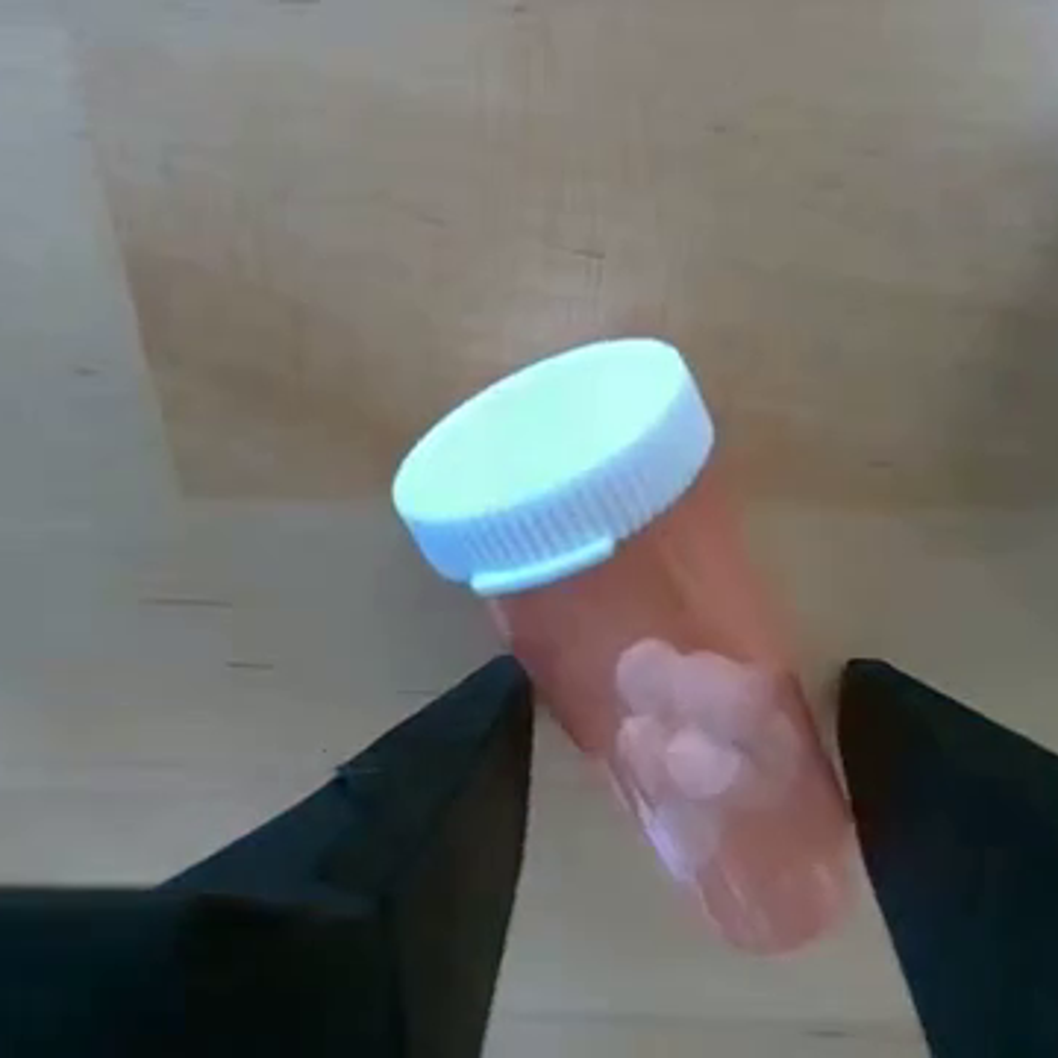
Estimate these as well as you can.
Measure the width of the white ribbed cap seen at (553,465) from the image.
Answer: 2.8 cm
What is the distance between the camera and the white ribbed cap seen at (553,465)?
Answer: 8.0 cm
